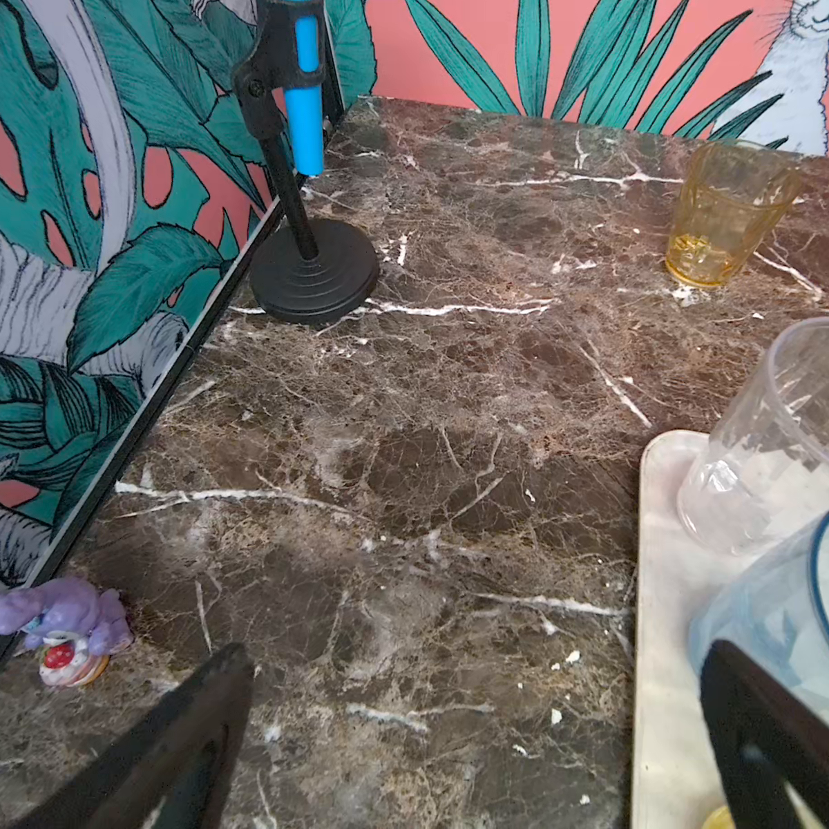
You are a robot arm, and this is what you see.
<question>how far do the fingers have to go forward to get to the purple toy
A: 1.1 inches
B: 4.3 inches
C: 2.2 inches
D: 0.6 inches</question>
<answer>B: 4.3 inches</answer>
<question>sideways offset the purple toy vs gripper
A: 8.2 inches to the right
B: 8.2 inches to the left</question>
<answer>B: 8.2 inches to the left</answer>
